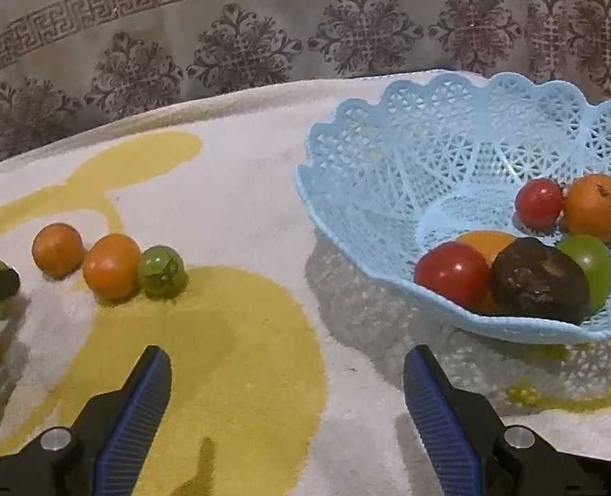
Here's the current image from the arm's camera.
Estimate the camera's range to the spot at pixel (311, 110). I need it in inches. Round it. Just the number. 15
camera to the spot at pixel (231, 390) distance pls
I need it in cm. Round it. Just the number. 17
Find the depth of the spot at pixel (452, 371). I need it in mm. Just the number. 156
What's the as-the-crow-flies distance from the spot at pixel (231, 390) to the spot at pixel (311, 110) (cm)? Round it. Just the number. 29
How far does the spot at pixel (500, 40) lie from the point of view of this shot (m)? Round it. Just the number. 0.49
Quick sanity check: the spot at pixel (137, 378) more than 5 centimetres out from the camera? Yes
